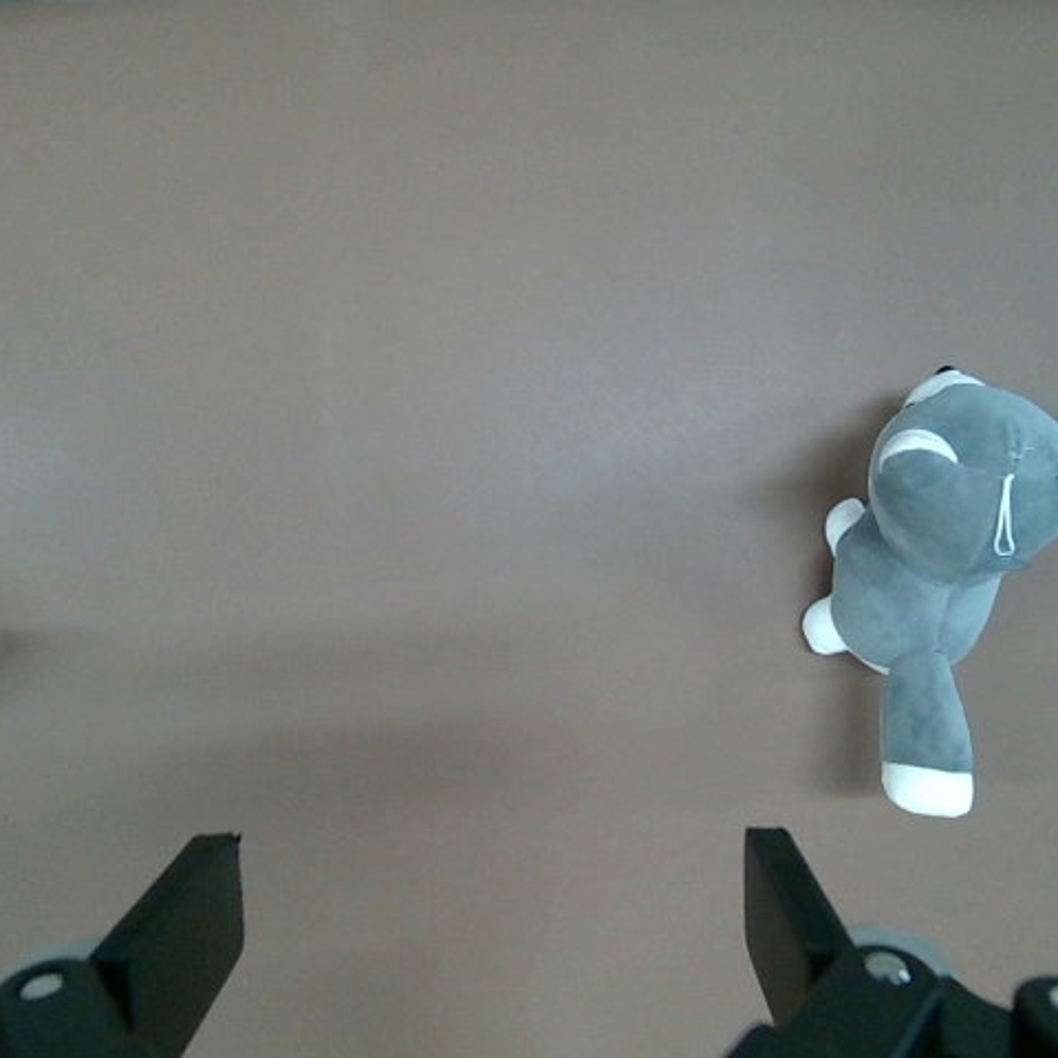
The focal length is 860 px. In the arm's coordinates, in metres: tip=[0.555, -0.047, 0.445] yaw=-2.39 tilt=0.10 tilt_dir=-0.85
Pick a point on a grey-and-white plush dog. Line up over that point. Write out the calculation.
Grey-and-white plush dog: at (953, 574)
Spot straight below the gripper: (527, 606)
Error right in the image ≈ 0.253 m
Error up in the image ≈ 0.026 m
Image right, in the arm's axes = (cos(yaw), sin(yaw)) = (cos(-2.39), sin(-2.39)) = (-0.731, -0.683)
Image up, in the arm's axes = (-sin(yaw), cos(yaw)) = (0.683, -0.731)
Move = error right × image right + error up × image up = 0.253 × (-0.731, -0.683) + 0.026 × (0.683, -0.731) = (-0.167, -0.192) m
Goal = tip + move = (0.555, -0.047) + (-0.167, -0.192) = (0.388, -0.239) m
Length of the move = √((-0.167)² + (-0.192)²) = 0.254 m
Lined up before the move (within 0.02 m)? 0.254 ≥ 0.02, so no
